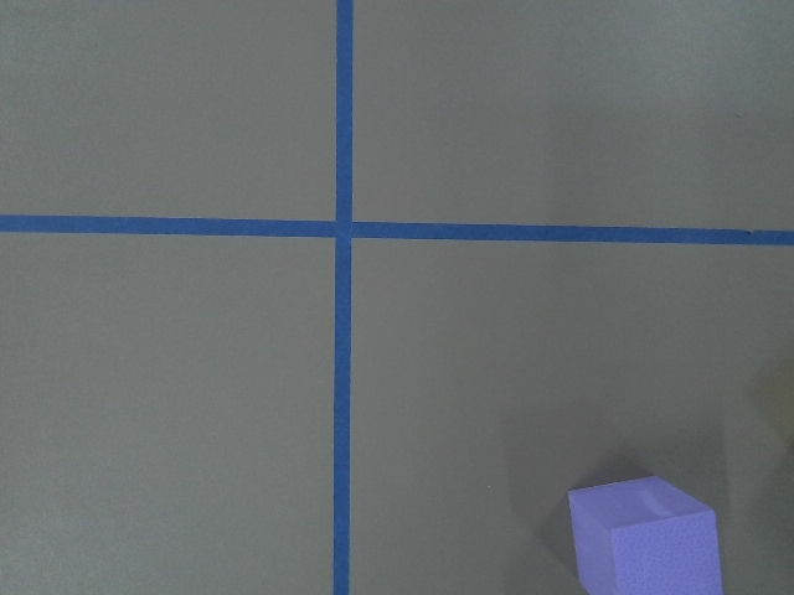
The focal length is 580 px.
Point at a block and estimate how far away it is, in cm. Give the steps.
Position in the image: (643, 536)
Edge pixels: (576, 545), (716, 532)
Size in the image = √((716 − 576)² + (545 − 532)²) = 141 px
True size ≈ 7.9 cm
Depth = focal length × true size ÷ size in the image = 580 × 7.9 ÷ 141 = 32.5 cm
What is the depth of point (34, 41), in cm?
33.8
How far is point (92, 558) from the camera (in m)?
0.345
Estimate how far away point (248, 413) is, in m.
0.352
